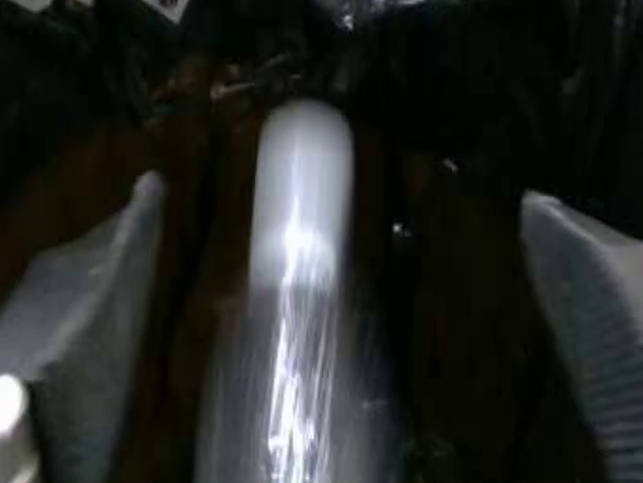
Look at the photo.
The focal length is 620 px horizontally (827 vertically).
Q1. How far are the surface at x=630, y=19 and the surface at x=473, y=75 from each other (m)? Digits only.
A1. 0.05

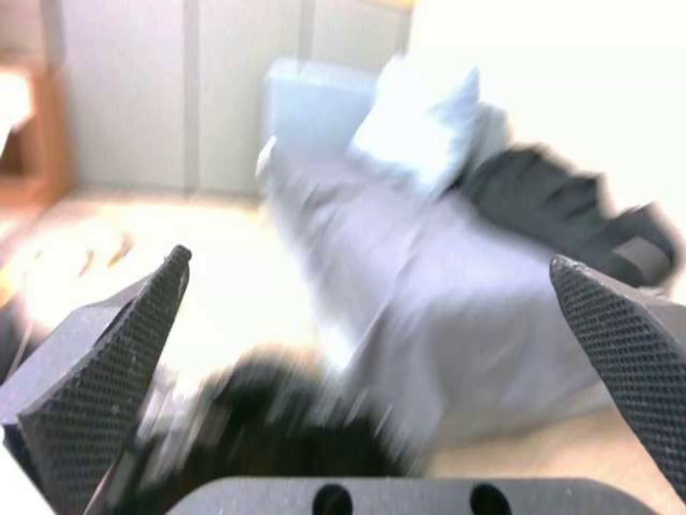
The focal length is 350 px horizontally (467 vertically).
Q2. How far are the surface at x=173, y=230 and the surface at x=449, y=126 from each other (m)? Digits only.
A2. 1.18

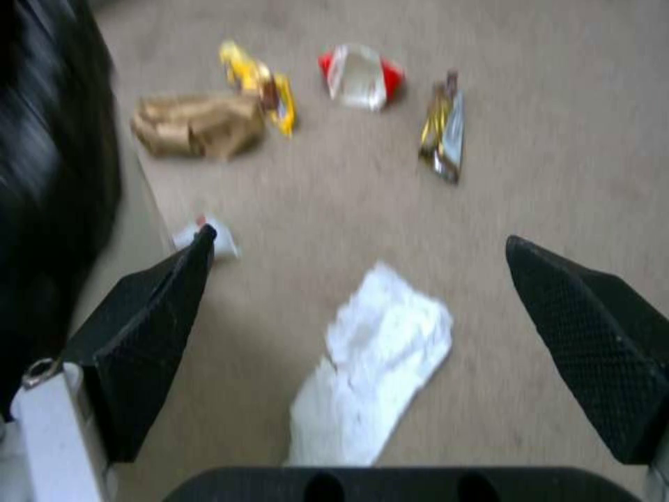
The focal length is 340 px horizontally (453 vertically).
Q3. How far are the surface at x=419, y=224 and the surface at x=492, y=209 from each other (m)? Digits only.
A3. 0.10

